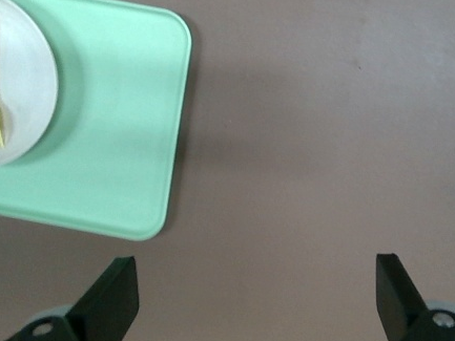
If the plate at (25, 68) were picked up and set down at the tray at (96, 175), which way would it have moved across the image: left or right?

Right

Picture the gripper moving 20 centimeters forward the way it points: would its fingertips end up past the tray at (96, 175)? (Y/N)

N

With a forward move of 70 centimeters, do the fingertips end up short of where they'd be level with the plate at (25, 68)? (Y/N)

N

